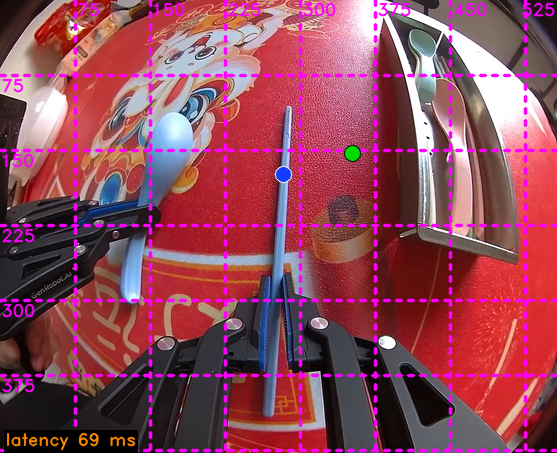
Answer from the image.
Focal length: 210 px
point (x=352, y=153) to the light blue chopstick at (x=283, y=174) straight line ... 51 mm
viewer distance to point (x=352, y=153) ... 137 mm
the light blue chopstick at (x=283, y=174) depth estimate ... 136 mm
